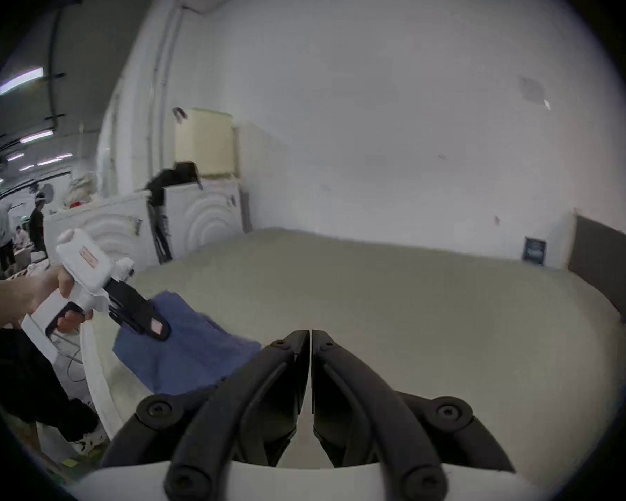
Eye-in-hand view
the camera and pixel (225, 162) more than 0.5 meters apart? yes
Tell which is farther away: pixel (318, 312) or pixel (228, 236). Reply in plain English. The more distant is pixel (228, 236).
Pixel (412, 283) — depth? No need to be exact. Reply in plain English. It's roughly 0.56 meters from the lens.
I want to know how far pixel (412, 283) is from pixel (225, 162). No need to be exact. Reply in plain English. That's roughly 1.30 meters.
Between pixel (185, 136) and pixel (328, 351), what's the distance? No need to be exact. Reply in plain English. Best guess: 1.39 meters.
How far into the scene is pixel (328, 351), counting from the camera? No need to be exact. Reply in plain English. It's about 0.08 meters away.
